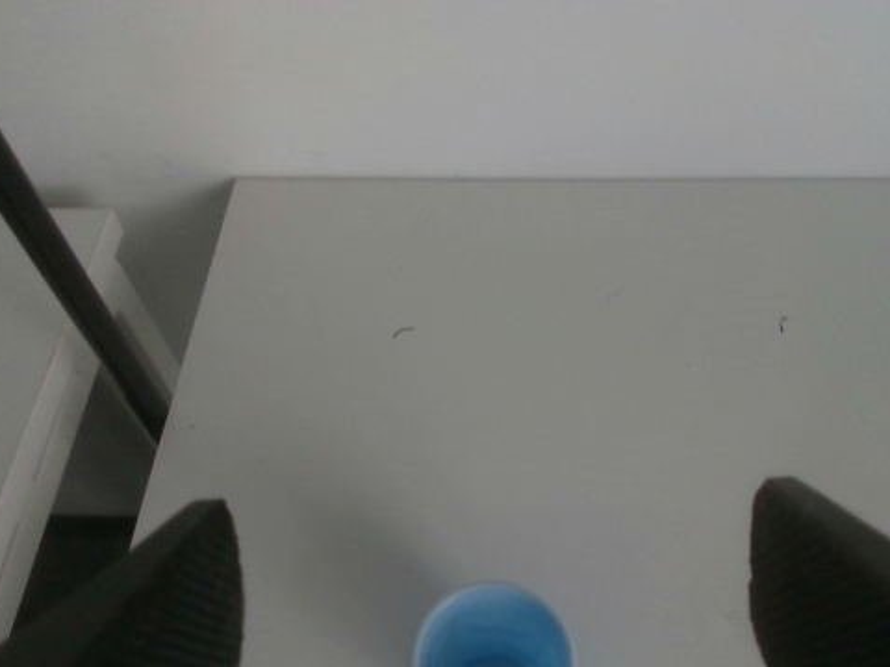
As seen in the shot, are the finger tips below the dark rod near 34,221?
Yes.

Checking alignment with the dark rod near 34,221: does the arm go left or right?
Left.

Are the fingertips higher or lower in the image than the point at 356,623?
Higher.

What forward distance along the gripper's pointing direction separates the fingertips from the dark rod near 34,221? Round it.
0.32 m.

